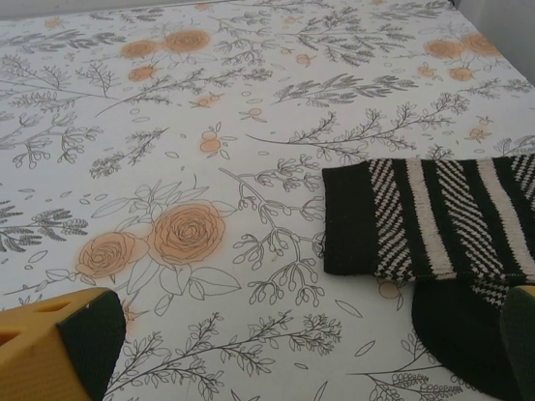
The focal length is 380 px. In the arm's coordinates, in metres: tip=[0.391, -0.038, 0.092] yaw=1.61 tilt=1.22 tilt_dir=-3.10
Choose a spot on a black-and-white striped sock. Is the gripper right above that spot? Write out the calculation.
Black-and-white striped sock: pixel (465, 217)
Going straight down, the gripper lands at: (315, 392)
Gap right in the picture ~ 0.080 m
Gap up in the picture ~ 0.078 m
Picture right, in the arm's axes = (cos(yaw), sin(yaw)) = (cos(1.61), sin(1.61)) = (-0.039, 0.999)
Picture up, in the arm's axes = (-sin(yaw), cos(yaw)) = (-0.999, -0.039)
Move = gap right * picture right + gap up * picture up = 0.080 * (-0.039, 0.999) + 0.078 * (-0.999, -0.039) = (-0.081, 0.077) m
Target = tip + move = (0.391, -0.038) + (-0.081, 0.077) = (0.310, 0.039) m
Length of the move = sqrt((-0.081)**2 + 0.077**2) = 0.112 m
Lined up (within 0.02 m)? 0.112 >= 0.02, so no
